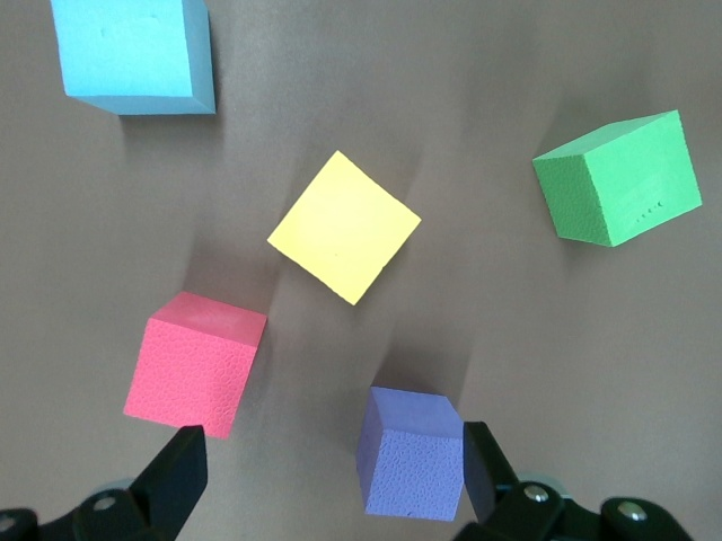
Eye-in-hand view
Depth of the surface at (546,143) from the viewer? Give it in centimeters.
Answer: It's roughly 30.2 cm from the lens.
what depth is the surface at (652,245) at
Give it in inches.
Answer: 12.8 in from the camera.
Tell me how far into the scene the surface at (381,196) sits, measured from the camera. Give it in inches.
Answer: Roughly 9.3 in.
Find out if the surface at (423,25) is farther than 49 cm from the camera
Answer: No
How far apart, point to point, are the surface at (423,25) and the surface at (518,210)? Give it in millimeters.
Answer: They're about 138 mm apart.
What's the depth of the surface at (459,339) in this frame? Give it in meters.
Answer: Close to 0.324 m.
